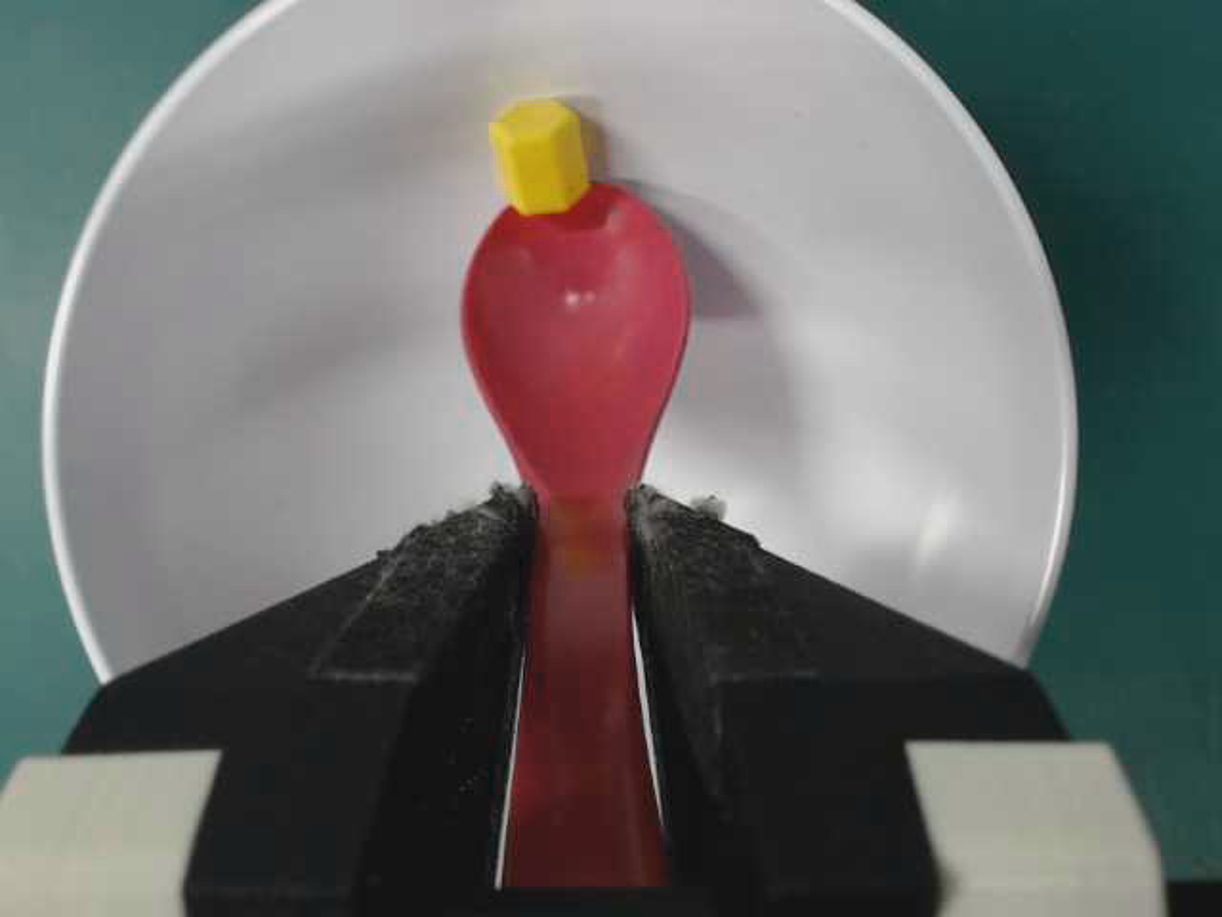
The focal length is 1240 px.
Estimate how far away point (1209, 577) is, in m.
0.235
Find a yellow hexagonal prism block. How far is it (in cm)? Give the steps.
Position in the image: (537, 134)
Endpoints: (530, 102), (548, 212)
Size in pixels = √((548 − 530)² + (212 − 102)²) = 111 px
Real size ≈ 1.9 cm
Depth = focal length × real size ÷ size in pixels = 1240 × 1.9 ÷ 111 = 21.2 cm
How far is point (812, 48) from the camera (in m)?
0.185
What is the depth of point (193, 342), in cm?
21.2
